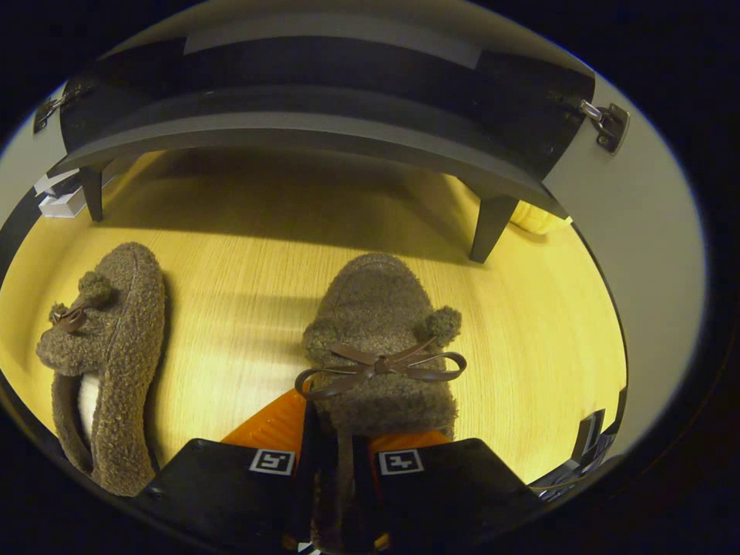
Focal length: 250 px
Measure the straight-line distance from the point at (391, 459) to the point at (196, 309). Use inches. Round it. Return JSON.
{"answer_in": 7}
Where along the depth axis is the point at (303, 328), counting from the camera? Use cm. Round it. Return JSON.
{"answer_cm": 17}
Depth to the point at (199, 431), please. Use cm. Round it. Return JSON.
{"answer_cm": 10}
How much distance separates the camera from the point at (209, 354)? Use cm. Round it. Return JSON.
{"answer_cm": 13}
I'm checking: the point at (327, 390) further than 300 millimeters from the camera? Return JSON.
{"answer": false}
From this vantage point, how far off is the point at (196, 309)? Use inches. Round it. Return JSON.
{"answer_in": 6}
